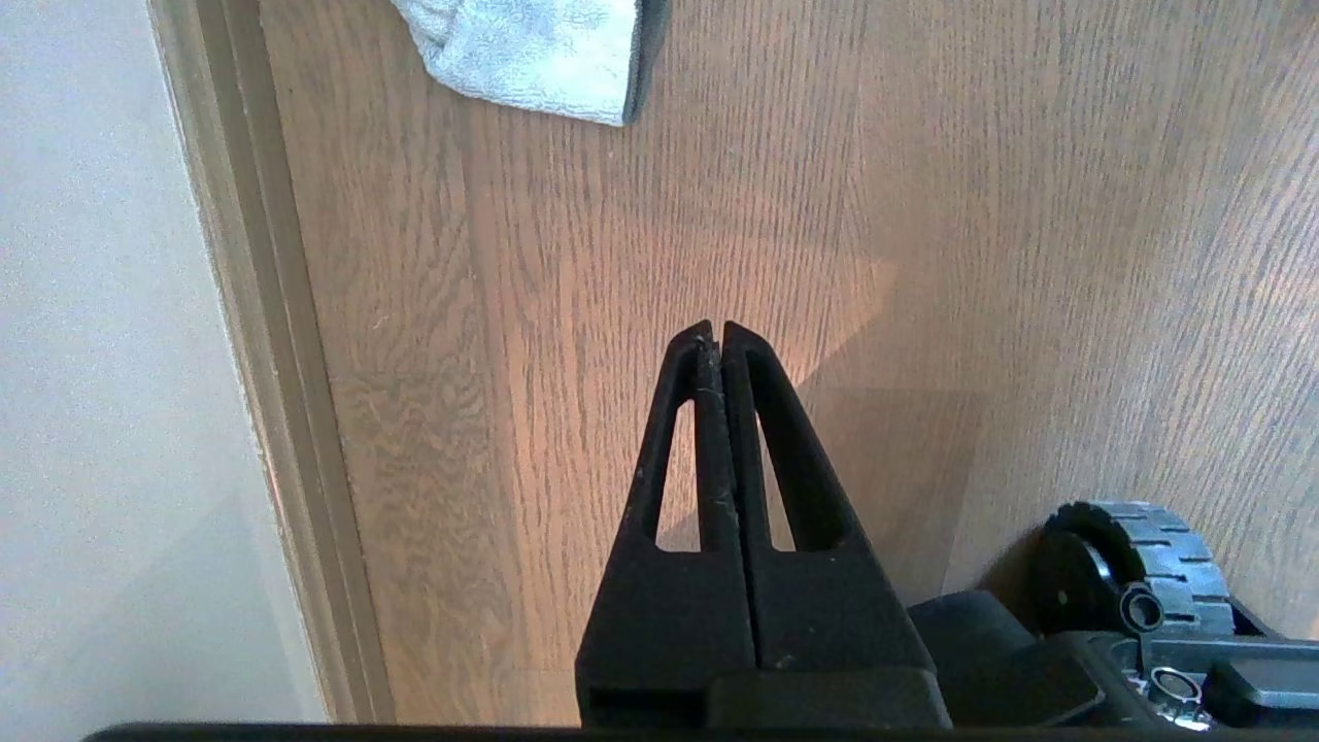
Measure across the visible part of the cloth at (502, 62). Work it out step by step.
Physical size: about 13.2 cm
Edges: (424, 62), (647, 62)
Size in pixels = 647 - 424 = 223 px
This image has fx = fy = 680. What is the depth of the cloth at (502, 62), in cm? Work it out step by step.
Distance from the camera = focal length * physical size / size in pixels = 680 * 13.2 / 223 = 40.3 cm
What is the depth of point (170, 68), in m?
0.34
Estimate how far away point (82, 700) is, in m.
0.32
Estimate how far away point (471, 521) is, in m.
0.55
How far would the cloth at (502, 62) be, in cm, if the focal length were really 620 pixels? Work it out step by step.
Distance from the camera = focal length * physical size / size in pixels = 620 * 13.2 / 223 = 36.7 cm
